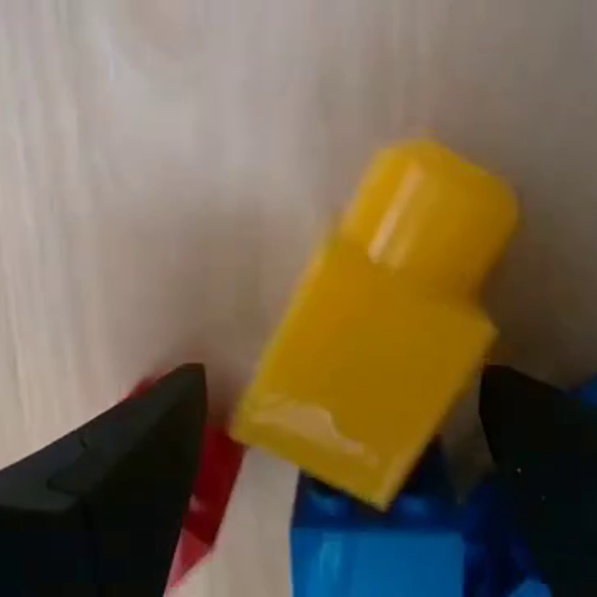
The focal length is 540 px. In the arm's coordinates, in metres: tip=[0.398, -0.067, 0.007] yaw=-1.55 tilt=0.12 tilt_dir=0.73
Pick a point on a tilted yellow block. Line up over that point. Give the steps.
Tilted yellow block: at (380, 339)
Where the gripper would land: (342, 397)
Gap right in the picture: about 0.005 m
Gap up in the picture: about 0.020 m
Picture right, in the arm's axes = (cos(yaw), sin(yaw)) = (cos(-1.55), sin(-1.55)) = (0.021, -1.000)
Picture up, in the arm's axes = (-sin(yaw), cos(yaw)) = (1.000, 0.021)
Move = gap right * picture right + gap up * picture up = 0.005 * (0.021, -1.000) + 0.020 * (1.000, 0.021) = (0.020, -0.005) m
New position = tip + move = (0.398, -0.067) + (0.020, -0.005) = (0.418, -0.072) m
Distance to move = sqrt(0.020^2 + (-0.005)^2) = 0.021 m
Lined up already (within 0.02 m)? 0.021 >= 0.02, so no
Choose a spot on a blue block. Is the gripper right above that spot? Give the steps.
Blue block: at (364, 531)
Where the gripper would land: (342, 397)
Gap right in the picture: about 0.004 m
Gap up in the picture: about -0.015 m
Picture right, in the arm's axes = (cos(yaw), sin(yaw)) = (cos(-1.55), sin(-1.55)) = (0.021, -1.000)
Picture up, in the arm's axes = (-sin(yaw), cos(yaw)) = (1.000, 0.021)
Move = gap right * picture right + gap up * picture up = 0.004 * (0.021, -1.000) + (-0.015) * (1.000, 0.021) = (-0.015, -0.004) m
New position = tip + move = (0.398, -0.067) + (-0.015, -0.004) = (0.383, -0.071) m
Distance to move = sqrt((-0.015)^2 + (-0.004)^2) = 0.016 m
Lined up (within 0.02 m)? 0.016 < 0.02, so yes
